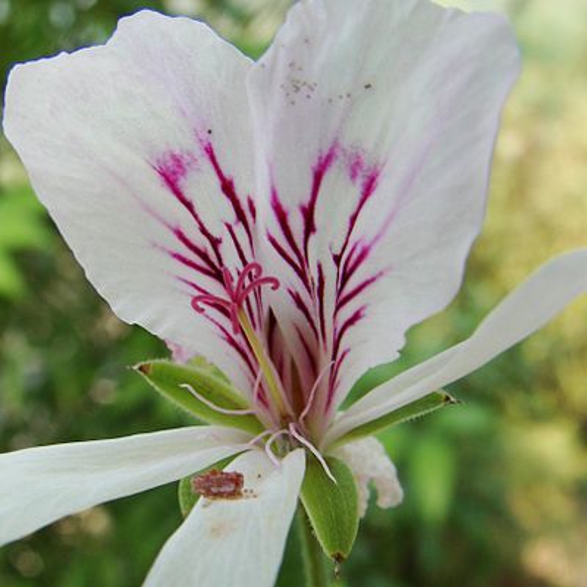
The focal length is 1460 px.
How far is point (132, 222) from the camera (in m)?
0.083
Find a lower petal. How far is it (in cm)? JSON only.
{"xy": [46, 486], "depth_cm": 7.6}
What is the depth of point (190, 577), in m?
0.072
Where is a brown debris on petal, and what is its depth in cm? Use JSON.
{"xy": [219, 485], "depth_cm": 7.9}
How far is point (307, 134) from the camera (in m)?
0.078
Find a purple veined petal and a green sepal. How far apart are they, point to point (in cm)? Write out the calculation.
Purple veined petal: at (148, 173), depth: about 8.2 cm
Green sepal: at (204, 389), depth: about 8.7 cm
Gap in the image plane: about 1.3 cm
Depth gap = 8.7 - 8.2 = 0.5 cm
Total distance = sqrt(gap in the image plane^2 + depth gap^2) = sqrt(1.3^2 + 0.5^2) = 1.4 cm
